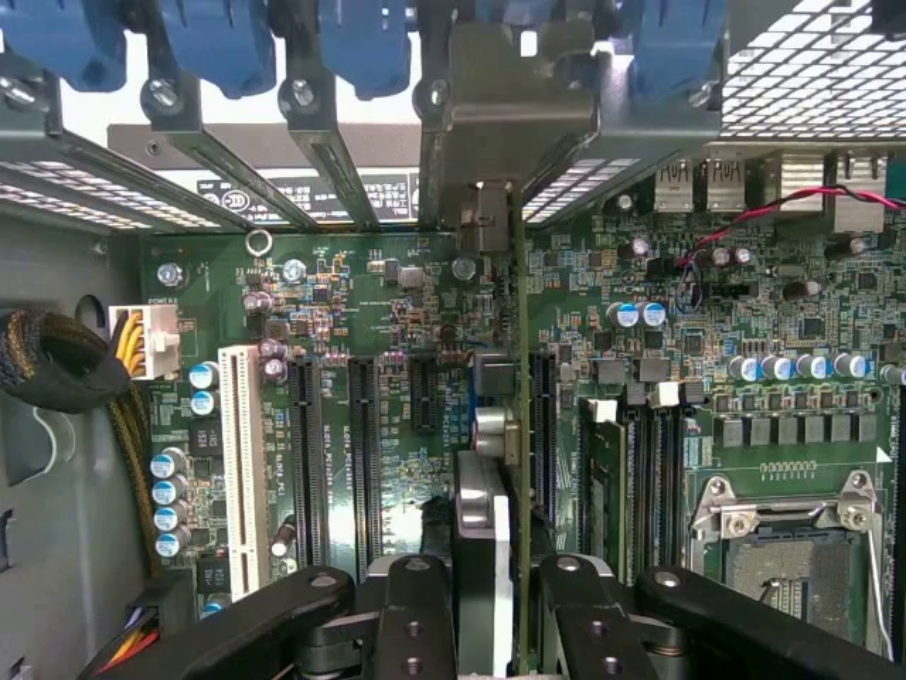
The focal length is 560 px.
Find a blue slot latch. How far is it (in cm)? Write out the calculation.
Pixel: (367, 43)
Edges: (322, 50), (409, 50)
Apparent size = 409 - 322 = 87 px
Actual size ≈ 1.2 cm
Depth = focal length · actual size / apparent size = 560 · 1.2 / 87 = 7.7 cm
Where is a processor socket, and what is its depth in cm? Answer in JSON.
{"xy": [777, 546], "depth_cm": 20.6}
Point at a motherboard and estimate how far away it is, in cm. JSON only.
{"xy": [382, 282], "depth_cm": 19.3}
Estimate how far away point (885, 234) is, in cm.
20.3
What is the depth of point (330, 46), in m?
0.072
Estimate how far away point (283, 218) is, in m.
0.171
